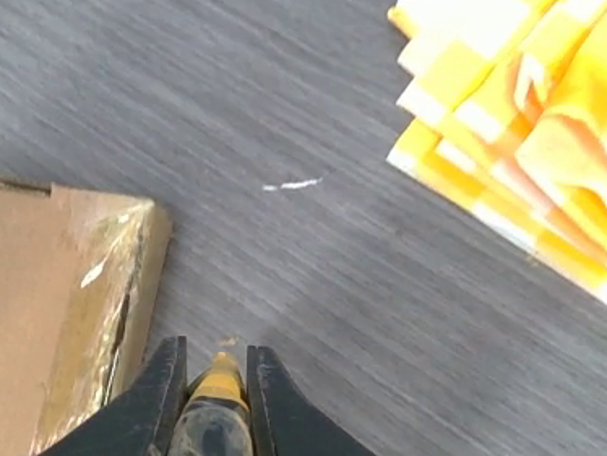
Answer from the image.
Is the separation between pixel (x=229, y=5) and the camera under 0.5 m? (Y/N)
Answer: Y.
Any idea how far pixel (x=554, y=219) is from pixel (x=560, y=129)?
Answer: 0.037 m.
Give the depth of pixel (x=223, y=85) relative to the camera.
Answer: 0.275 m.
